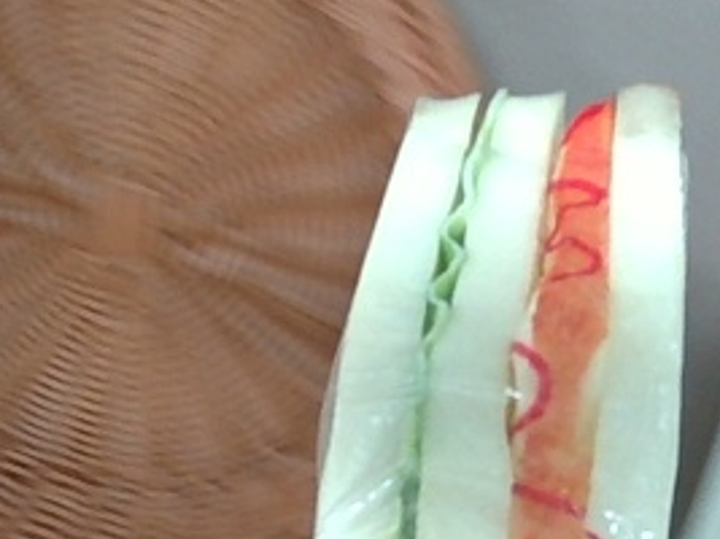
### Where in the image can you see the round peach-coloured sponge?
Not in view

### Where in the image do you see the basket, and how far from the camera (in inches)?
(x=33, y=200), 17.2 inches

